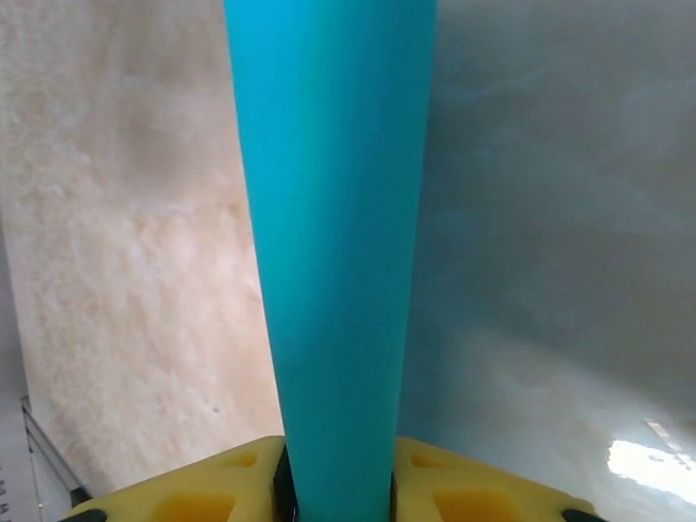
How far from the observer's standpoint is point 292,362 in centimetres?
6.8

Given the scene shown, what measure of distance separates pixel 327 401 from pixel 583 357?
0.070m

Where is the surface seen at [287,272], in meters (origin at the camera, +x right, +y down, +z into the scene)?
(-0.008, 0.002, 0.064)

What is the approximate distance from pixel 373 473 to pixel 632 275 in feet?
0.226

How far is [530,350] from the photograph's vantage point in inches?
4.66

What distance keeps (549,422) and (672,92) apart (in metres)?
0.076

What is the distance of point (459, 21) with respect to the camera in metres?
0.119

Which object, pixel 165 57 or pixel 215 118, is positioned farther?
pixel 165 57

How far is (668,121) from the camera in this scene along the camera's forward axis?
0.093 meters

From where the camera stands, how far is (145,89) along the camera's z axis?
0.237 meters

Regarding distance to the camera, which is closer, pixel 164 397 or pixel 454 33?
pixel 454 33

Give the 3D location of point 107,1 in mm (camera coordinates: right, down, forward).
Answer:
(-127, -136, 253)

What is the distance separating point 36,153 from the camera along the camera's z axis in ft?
1.266

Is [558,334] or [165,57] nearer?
[558,334]

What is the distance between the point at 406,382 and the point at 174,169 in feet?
0.498

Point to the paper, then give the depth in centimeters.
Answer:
(332,222), 6.1 centimeters

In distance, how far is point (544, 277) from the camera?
0.373ft

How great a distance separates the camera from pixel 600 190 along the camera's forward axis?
10.3 centimetres
